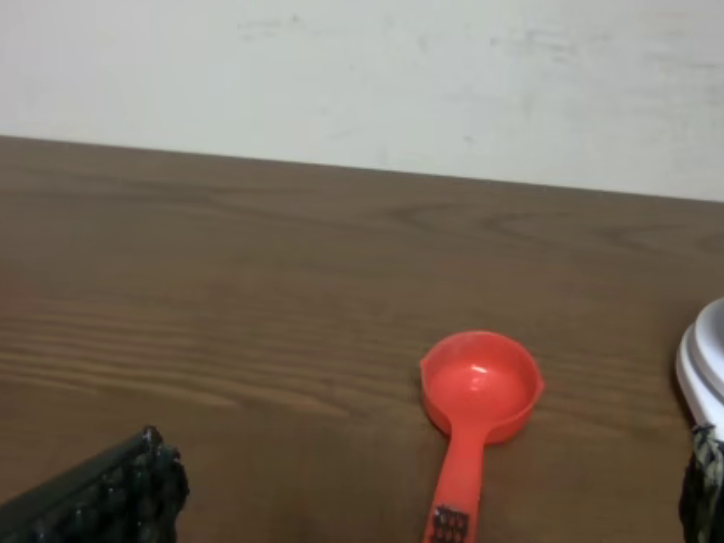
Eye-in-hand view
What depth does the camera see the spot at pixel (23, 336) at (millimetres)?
Its depth is about 382 millimetres.

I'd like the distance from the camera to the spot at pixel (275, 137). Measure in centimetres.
Maybe 61.5 centimetres.

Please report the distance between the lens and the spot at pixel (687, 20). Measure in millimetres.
It's roughly 490 millimetres from the lens.

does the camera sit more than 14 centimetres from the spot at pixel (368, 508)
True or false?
true

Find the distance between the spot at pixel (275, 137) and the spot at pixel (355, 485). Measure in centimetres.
Roughly 42.2 centimetres.

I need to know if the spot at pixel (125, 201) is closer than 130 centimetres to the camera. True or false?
true

